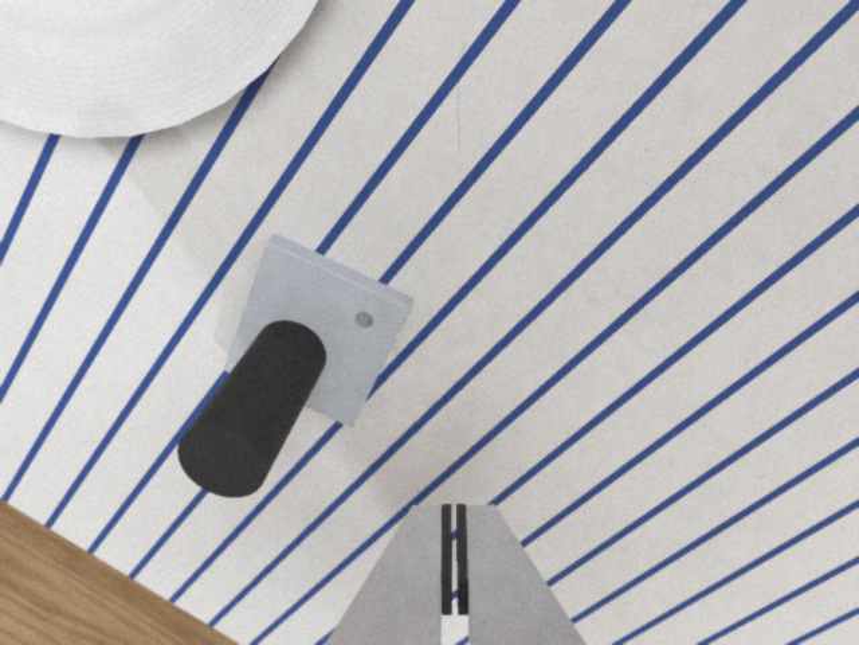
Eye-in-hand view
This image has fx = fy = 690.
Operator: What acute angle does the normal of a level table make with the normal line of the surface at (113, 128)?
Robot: 5°
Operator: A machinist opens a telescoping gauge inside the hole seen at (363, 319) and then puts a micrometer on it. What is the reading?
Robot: 0.7 cm
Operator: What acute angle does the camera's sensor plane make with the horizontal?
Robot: 30°
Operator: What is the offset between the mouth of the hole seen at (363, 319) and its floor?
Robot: 0.5 cm
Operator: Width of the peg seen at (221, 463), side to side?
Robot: 2.8 cm
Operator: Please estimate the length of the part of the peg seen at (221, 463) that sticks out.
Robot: 6.5 cm
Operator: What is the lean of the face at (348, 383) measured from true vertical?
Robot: 90°
